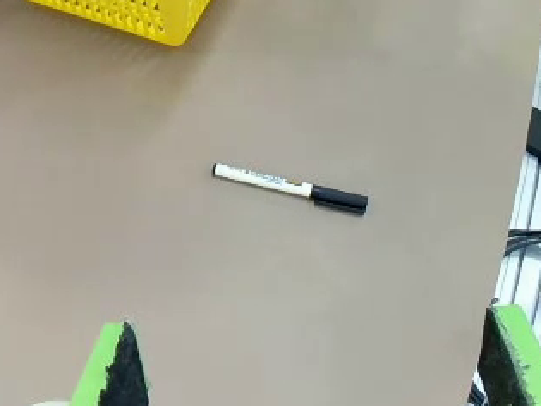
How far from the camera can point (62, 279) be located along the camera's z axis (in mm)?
498

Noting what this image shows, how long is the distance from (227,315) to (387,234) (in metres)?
0.15

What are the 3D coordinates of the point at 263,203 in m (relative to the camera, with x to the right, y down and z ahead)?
(-0.006, 0.001, 0.535)

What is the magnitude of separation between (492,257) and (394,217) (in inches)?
3.79

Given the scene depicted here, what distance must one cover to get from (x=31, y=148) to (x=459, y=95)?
41.8cm

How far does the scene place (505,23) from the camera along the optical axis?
2.096 feet

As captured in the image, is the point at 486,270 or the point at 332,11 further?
the point at 332,11

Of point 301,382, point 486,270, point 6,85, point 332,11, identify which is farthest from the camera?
point 332,11

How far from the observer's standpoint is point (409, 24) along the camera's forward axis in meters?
0.63

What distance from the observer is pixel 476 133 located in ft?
1.89

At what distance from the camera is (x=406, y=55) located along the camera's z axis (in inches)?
23.97

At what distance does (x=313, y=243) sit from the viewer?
52.3 cm

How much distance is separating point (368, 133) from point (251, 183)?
0.398ft

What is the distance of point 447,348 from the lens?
49.3 cm

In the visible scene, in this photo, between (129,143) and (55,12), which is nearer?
(129,143)

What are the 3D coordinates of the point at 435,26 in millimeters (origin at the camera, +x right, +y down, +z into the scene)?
(176, -188, 628)

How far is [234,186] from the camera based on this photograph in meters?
0.54
